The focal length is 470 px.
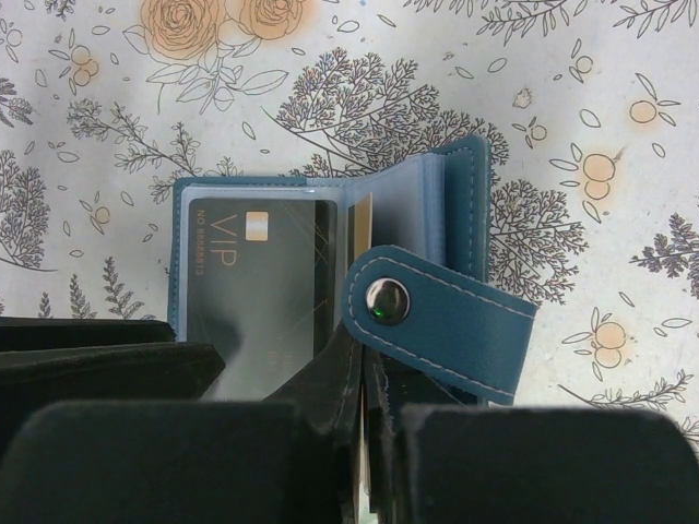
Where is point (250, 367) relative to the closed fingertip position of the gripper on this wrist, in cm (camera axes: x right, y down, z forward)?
(-4.3, 2.0, 3.2)

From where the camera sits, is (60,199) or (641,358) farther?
(60,199)

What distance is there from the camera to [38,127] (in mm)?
218

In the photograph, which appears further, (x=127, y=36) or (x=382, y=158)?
(x=127, y=36)

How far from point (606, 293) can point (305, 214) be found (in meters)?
0.113

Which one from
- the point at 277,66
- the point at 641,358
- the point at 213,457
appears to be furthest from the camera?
the point at 277,66

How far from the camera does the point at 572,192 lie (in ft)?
0.545

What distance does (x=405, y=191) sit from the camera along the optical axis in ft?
0.399

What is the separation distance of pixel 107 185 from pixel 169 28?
0.236 ft

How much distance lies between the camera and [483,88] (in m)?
0.174

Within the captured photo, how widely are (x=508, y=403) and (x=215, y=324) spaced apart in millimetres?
122

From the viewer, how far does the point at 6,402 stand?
112 mm

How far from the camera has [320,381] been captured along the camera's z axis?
3.56 inches

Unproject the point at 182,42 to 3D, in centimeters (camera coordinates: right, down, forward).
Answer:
(-7.0, -9.3, 20.2)

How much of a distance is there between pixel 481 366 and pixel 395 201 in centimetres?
5.2

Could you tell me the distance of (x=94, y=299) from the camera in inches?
8.32

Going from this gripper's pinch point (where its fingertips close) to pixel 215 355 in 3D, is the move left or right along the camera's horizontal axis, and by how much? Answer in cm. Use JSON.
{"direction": "left", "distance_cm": 5.0}

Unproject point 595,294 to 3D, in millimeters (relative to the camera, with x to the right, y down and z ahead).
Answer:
(88, 11, 164)

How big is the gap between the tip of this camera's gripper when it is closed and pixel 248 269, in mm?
56

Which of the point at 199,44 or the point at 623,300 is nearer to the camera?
the point at 623,300

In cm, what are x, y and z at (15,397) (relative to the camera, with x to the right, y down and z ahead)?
(-7.9, 3.2, 11.4)

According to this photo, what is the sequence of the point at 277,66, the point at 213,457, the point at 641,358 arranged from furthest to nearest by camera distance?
1. the point at 277,66
2. the point at 641,358
3. the point at 213,457

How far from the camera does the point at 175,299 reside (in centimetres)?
19.2

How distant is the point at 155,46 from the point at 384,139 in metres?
0.109

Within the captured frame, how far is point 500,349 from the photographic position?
9.1 cm

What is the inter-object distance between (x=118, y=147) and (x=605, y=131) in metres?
0.197

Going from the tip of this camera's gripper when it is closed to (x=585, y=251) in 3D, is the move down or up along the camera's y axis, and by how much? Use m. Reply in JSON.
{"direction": "up", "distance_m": 0.024}
